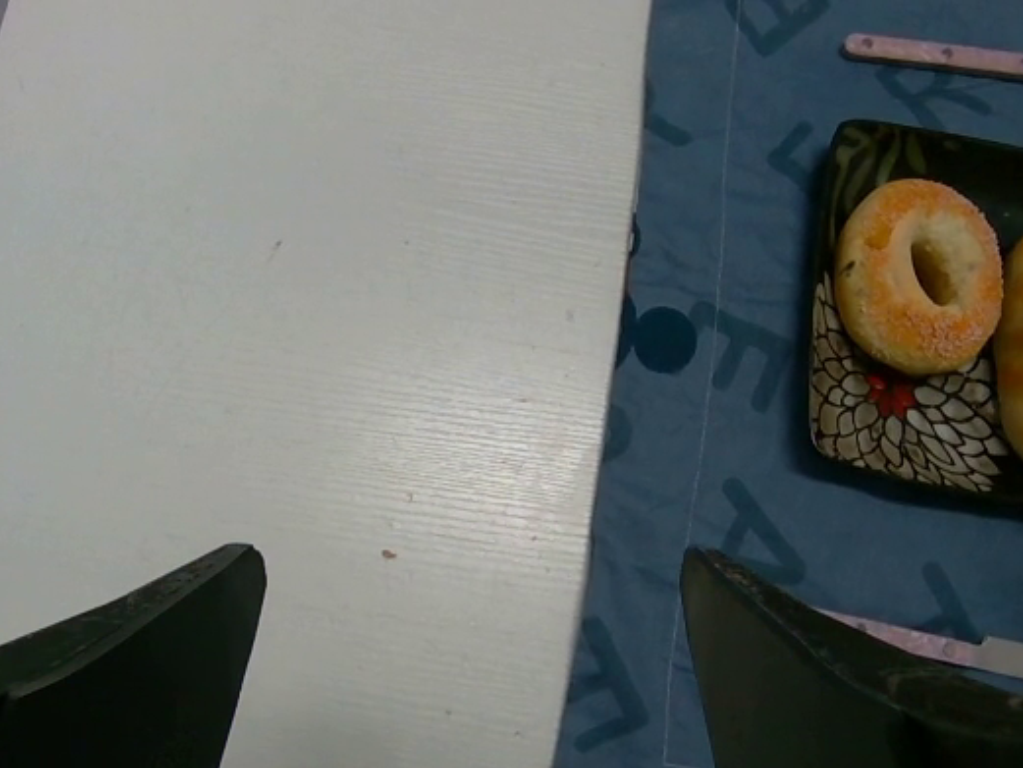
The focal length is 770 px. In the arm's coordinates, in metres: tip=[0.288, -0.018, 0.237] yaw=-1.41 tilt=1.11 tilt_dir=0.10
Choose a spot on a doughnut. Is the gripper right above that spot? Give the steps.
Doughnut: pixel (917, 270)
Spot straight below the gripper: (434, 615)
Gap right in the image ~ 0.240 m
Gap up in the image ~ 0.171 m
Image right, in the arm's axes = (cos(yaw), sin(yaw)) = (cos(-1.41), sin(-1.41)) = (0.160, -0.987)
Image up, in the arm's axes = (-sin(yaw), cos(yaw)) = (0.987, 0.160)
Move = gap right * image right + gap up * image up = 0.240 * (0.160, -0.987) + 0.171 * (0.987, 0.160) = (0.207, -0.210) m
Goal = tip + move = (0.288, -0.018) + (0.207, -0.210) = (0.495, -0.228) m
Length of the move = sqrt(0.207**2 + (-0.210)**2) = 0.295 m
Lined up (within 0.02 m)? 0.295 >= 0.02, so no
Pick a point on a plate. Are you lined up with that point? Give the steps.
Plate: pixel (917, 431)
Spot straight below the gripper: (434, 615)
Gap right in the image ~ 0.244 m
Gap up in the image ~ 0.092 m
Image right, in the arm's axes = (cos(yaw), sin(yaw)) = (cos(-1.41), sin(-1.41)) = (0.160, -0.987)
Image up, in the arm's axes = (-sin(yaw), cos(yaw)) = (0.987, 0.160)
Move = gap right * image right + gap up * image up = 0.244 * (0.160, -0.987) + 0.092 * (0.987, 0.160) = (0.130, -0.226) m
Goal = tip + move = (0.288, -0.018) + (0.130, -0.226) = (0.418, -0.244) m
Length of the move = sqrt(0.130**2 + (-0.226)**2) = 0.261 m
Lined up (within 0.02 m)? 0.261 >= 0.02, so no
